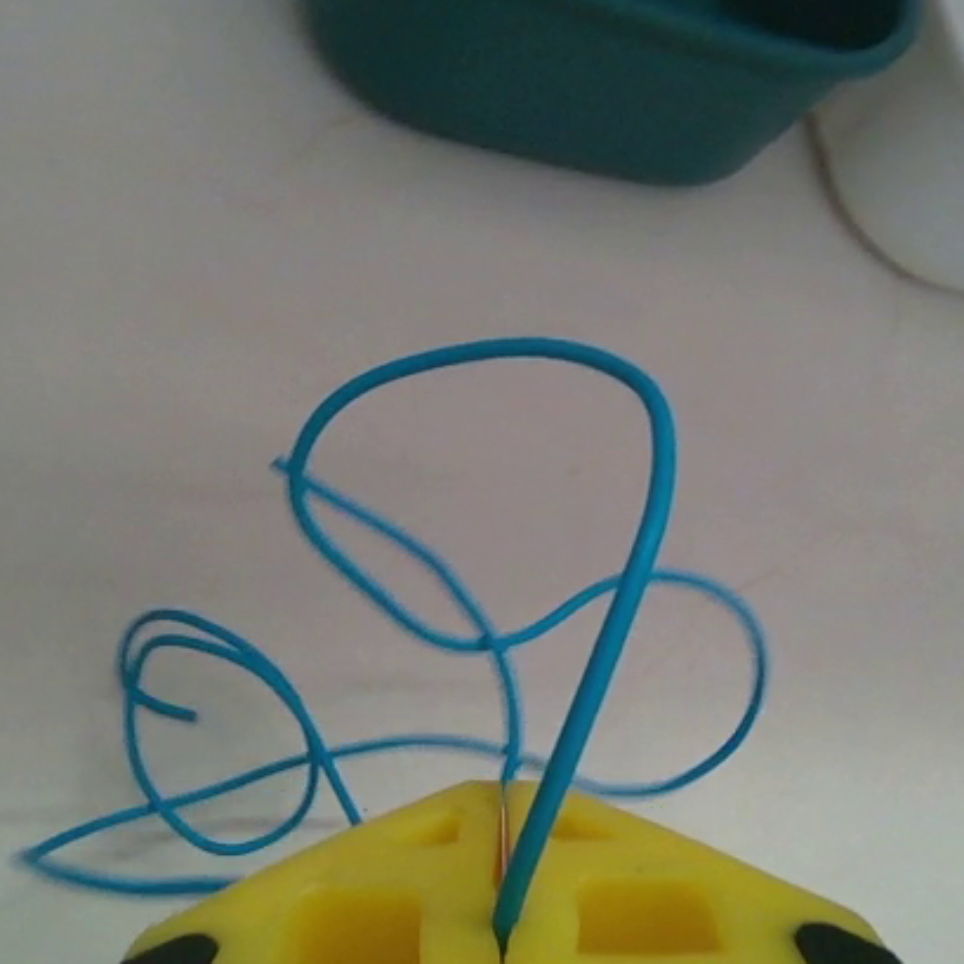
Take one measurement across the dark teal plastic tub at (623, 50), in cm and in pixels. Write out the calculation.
Actual span ≈ 14.4 cm
Edges: (321, 53), (899, 53)
Apparent span = 899 - 321 = 578 px
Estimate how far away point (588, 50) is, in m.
0.208
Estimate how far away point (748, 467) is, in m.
0.244
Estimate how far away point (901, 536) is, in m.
0.257
